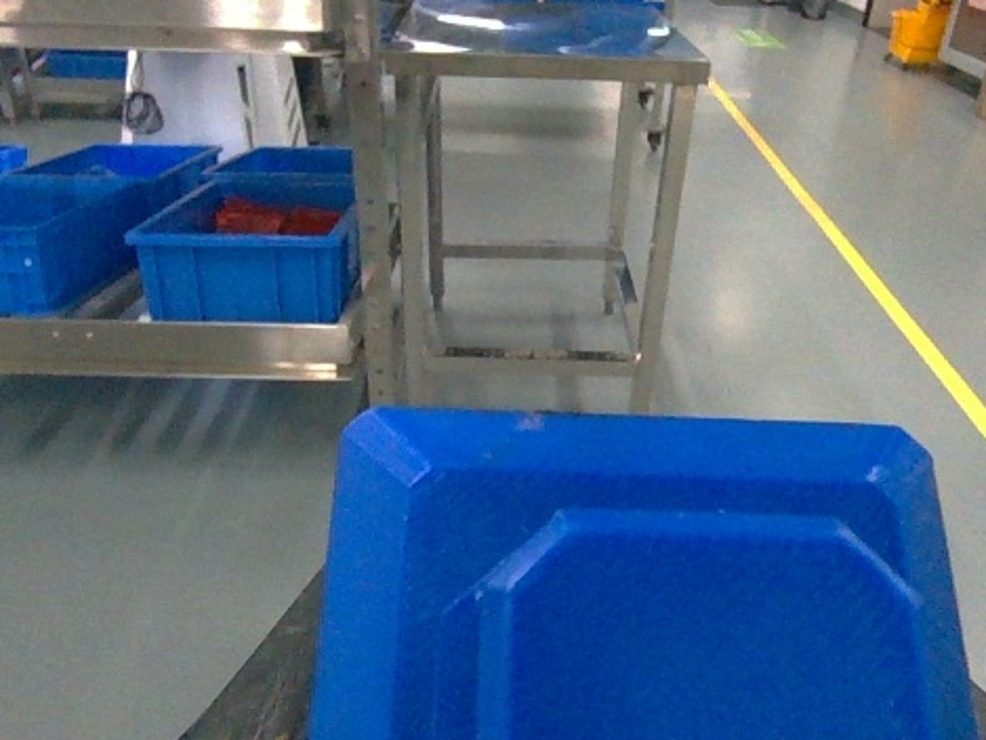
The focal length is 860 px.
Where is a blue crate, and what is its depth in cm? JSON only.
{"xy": [204, 274], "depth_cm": 144.8}
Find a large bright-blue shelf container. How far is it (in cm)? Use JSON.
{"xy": [610, 631], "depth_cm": 6.2}
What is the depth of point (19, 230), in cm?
143.1
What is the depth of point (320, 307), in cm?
147.9
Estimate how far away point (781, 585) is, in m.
0.063
